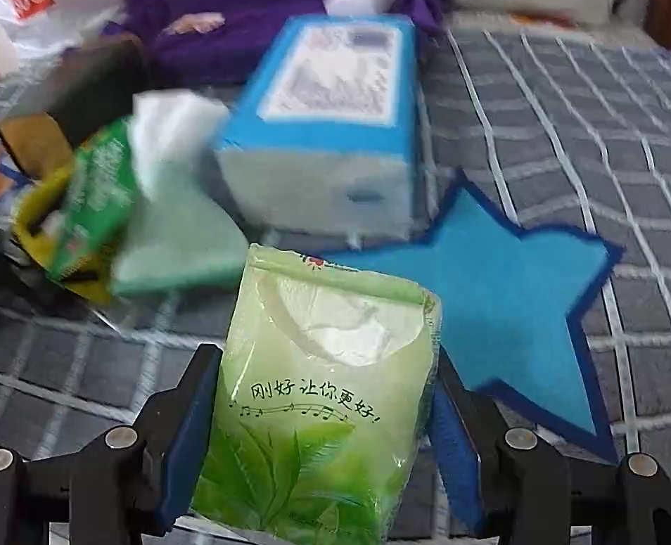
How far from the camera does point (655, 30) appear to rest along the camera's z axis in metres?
0.465

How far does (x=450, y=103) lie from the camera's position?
286 millimetres

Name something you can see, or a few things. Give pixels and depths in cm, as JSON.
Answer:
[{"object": "yellow pouch", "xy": [38, 215], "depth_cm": 21.5}, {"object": "blue tissue pack", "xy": [333, 124], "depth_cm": 18.7}, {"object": "light green tissue pack", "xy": [319, 406], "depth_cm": 9.6}]

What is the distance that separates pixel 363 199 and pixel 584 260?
11.3 cm

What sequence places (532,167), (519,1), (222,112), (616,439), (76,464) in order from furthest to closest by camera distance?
(519,1) > (532,167) > (222,112) > (616,439) > (76,464)

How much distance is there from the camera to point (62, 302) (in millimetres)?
205

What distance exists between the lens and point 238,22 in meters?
0.409

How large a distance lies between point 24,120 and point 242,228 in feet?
0.611

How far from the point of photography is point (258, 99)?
0.673 feet

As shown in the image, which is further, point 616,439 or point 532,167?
point 532,167

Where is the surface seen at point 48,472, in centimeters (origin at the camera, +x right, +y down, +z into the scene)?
(-5.4, 4.0, 6.3)

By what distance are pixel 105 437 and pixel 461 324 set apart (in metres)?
0.147

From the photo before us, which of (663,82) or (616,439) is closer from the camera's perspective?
(616,439)

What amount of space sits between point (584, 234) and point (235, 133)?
180mm

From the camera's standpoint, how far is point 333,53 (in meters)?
0.228

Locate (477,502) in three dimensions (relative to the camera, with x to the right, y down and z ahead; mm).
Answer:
(25, 40, 65)

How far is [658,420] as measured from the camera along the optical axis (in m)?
0.142

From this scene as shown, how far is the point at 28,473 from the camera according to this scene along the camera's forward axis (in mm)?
62
